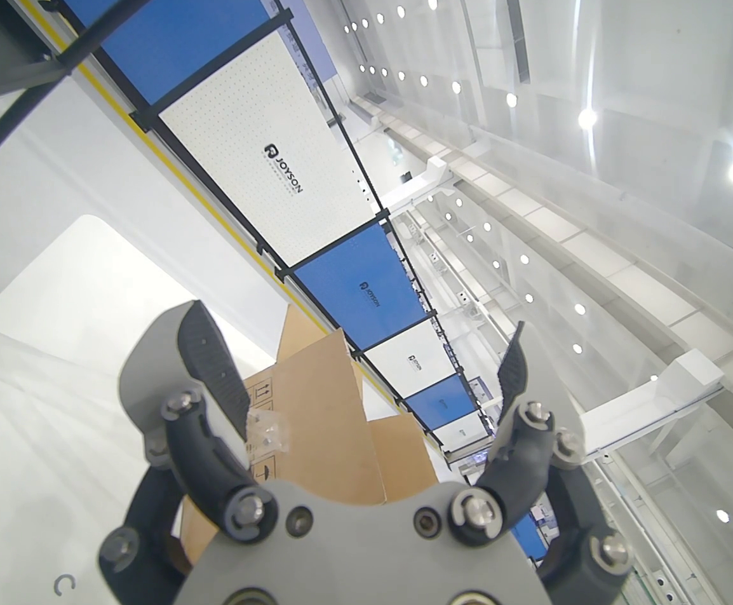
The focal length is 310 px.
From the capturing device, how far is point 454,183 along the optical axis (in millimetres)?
11354

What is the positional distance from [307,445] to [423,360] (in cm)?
395.6

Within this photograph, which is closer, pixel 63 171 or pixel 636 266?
pixel 63 171

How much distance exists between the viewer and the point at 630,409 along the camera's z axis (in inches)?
251.16

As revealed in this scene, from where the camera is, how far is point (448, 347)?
4.124 metres

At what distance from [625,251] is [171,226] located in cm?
1021.6

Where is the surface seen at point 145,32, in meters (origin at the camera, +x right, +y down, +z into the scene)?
(-1.296, -1.580, 1.639)

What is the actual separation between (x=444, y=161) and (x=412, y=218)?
90.45 inches

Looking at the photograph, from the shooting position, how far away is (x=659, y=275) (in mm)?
7252

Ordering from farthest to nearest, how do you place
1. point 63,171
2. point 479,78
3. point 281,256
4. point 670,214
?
point 479,78, point 670,214, point 281,256, point 63,171

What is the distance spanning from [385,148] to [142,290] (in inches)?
494.33

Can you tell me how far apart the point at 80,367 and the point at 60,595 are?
0.232 meters

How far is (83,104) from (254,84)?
968 millimetres

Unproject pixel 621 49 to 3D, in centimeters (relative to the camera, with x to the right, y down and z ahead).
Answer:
(460.5, -458.2, 501.1)

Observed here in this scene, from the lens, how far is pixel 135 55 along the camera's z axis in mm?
1695

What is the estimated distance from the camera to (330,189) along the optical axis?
249.1 centimetres

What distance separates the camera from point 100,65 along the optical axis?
5.604 feet

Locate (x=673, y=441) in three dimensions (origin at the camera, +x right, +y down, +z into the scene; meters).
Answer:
(8.220, 3.735, 7.422)

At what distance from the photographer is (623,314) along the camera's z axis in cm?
780.0

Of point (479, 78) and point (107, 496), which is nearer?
point (107, 496)

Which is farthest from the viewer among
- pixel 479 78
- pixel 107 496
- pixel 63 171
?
pixel 479 78

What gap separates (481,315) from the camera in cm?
1069.3
